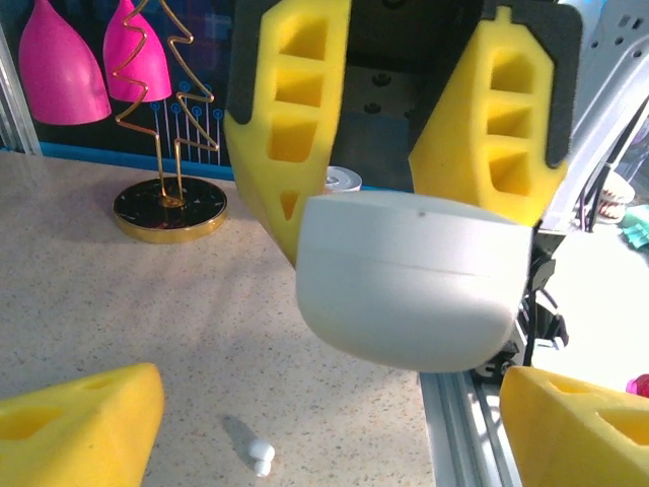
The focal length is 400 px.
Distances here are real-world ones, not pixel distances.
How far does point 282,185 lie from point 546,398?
0.070 meters

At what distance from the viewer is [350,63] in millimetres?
133

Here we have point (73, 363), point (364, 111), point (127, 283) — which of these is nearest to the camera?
point (364, 111)

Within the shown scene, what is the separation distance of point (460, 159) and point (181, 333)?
37.8 centimetres

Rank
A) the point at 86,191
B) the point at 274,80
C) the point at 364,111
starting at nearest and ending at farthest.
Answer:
the point at 274,80 < the point at 364,111 < the point at 86,191

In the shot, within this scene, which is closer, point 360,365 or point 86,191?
point 360,365

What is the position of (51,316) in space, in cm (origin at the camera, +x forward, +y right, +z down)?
(40.3, -28.2, 7.5)

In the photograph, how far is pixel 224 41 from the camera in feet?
2.010

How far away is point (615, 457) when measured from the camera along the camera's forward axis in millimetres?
61

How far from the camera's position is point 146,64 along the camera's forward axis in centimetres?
50.4

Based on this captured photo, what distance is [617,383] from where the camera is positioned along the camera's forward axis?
42.5 centimetres

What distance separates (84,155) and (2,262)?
0.328 metres

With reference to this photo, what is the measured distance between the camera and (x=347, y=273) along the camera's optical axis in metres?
0.056

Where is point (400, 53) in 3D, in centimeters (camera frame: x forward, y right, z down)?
(12.8, 2.5, -6.2)

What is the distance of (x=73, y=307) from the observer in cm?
41.5

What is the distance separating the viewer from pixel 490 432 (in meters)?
0.361

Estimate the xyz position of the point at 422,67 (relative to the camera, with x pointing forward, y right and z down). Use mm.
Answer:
(133, 33, -59)

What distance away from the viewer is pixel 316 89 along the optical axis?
3.61 inches

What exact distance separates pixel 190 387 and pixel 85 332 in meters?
0.129

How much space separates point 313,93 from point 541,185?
5.8cm

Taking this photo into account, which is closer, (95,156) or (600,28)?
(600,28)

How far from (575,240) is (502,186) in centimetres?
67.2

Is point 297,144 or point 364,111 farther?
point 364,111
